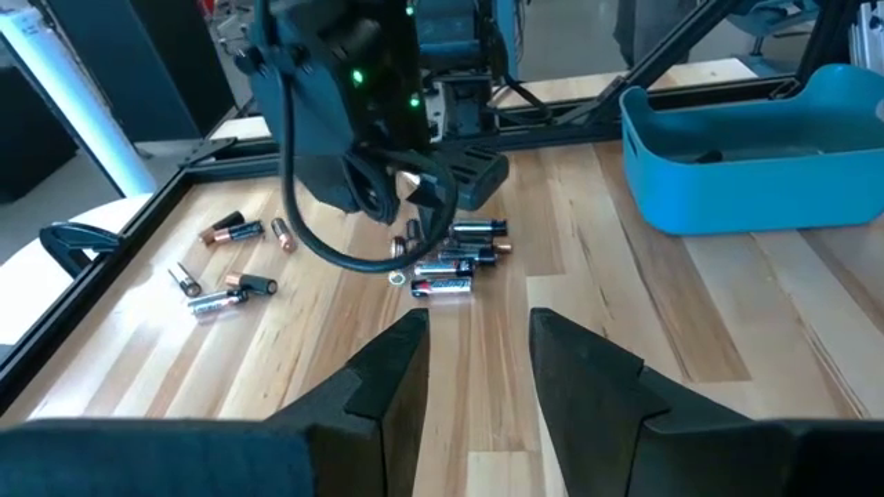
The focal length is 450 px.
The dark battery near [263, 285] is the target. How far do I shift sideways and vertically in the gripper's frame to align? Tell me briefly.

Go 6.8in left and 4.2in down.

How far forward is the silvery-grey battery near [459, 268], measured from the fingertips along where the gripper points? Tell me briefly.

Looks like 9.7in.

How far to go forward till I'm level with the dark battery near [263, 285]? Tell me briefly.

I'd say 10.4in.

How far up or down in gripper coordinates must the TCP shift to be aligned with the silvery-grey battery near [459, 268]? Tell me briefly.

Go 3.3in down.

